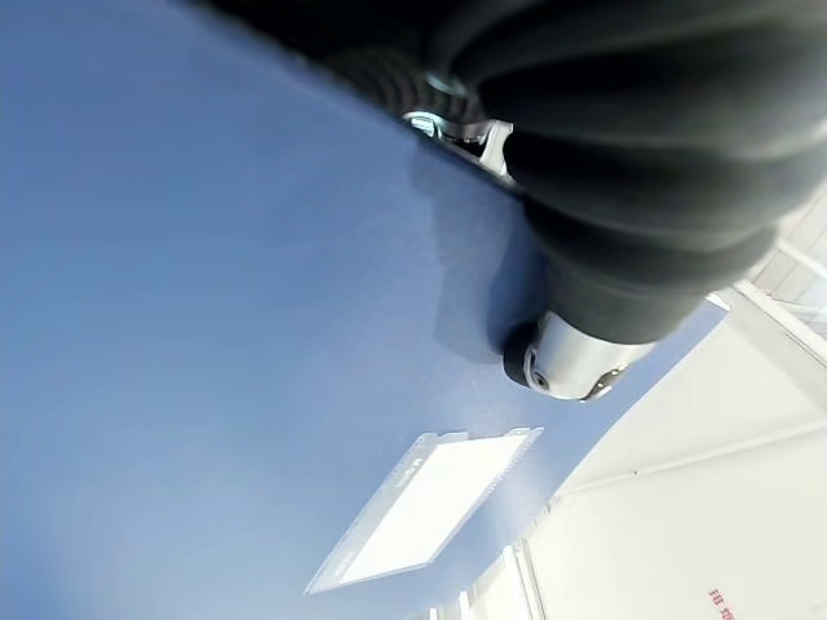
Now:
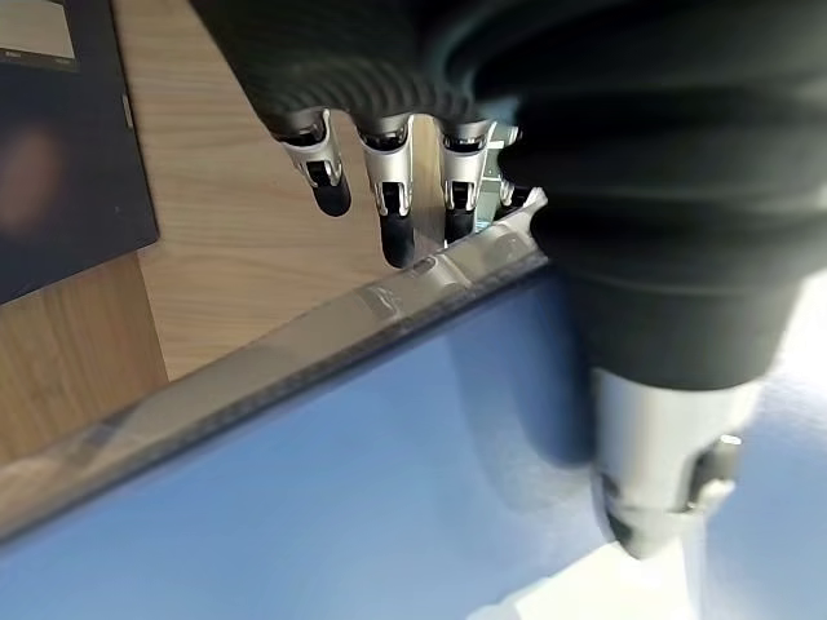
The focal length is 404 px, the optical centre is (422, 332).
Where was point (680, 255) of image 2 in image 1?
on the gripper
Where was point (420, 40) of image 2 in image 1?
on the gripper
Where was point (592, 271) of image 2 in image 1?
on the gripper
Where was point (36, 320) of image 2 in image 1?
out of view
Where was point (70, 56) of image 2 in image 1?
out of view
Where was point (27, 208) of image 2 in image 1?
out of view
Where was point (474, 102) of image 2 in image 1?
on the gripper
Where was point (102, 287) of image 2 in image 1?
out of view
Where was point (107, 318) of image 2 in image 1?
out of view
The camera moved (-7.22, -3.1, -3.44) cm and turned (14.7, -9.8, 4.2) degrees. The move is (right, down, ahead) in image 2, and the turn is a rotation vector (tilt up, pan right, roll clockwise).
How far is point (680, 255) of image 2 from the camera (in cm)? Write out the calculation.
Same point in image 1: it moves with the camera, so can't triangulate
Estimated depth ≈ 5.9 cm
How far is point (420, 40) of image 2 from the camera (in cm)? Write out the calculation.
Same point in image 1: it moves with the camera, so can't triangulate
Estimated depth ≈ 6.0 cm
